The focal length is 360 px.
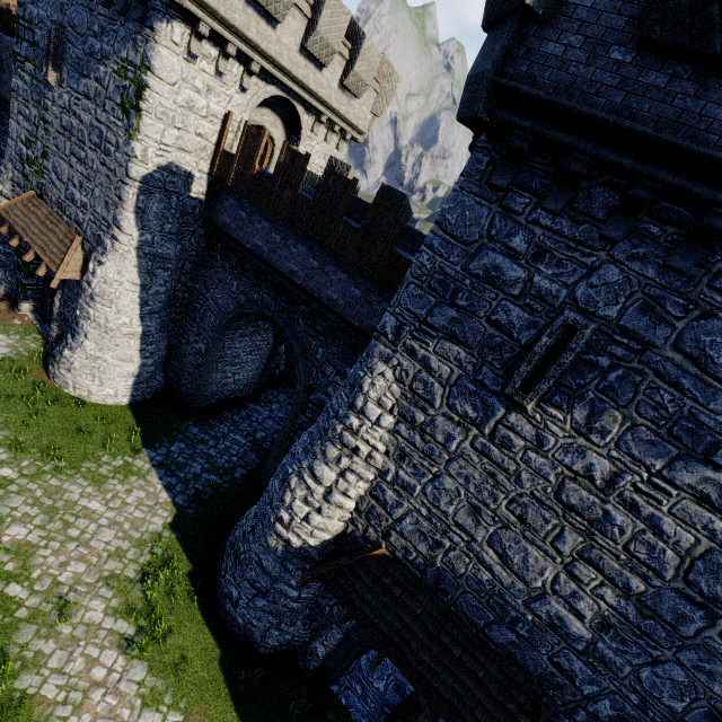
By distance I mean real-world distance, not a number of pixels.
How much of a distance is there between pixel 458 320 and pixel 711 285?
3.70 metres

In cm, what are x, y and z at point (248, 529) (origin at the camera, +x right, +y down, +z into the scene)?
(-329, 495, 1059)

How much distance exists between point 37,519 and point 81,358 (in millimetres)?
6183

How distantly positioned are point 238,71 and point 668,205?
13516mm

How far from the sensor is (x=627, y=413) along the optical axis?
5.96m

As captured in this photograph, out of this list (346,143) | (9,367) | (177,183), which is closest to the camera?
(177,183)

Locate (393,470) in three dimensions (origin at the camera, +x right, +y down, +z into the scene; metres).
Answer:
(0.74, 2.55, 8.36)

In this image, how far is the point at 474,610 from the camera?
25.6ft

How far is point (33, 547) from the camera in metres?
9.98

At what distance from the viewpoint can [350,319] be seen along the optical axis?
38.0ft

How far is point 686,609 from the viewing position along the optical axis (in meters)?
5.92

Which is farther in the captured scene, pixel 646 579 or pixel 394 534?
pixel 394 534

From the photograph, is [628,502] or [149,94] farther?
[149,94]

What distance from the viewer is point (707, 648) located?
585 cm

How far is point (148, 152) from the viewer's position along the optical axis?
38.4 feet

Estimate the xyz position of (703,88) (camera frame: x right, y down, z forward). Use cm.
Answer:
(443, -353, 468)

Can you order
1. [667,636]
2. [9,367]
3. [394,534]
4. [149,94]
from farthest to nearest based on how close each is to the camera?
[9,367], [149,94], [394,534], [667,636]

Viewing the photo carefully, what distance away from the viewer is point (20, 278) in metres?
16.7

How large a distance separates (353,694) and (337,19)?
2202 cm

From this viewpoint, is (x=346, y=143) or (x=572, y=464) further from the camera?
(x=346, y=143)

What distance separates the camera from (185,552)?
460 inches

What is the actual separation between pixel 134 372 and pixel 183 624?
32.3 ft

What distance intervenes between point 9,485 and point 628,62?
57.4 ft
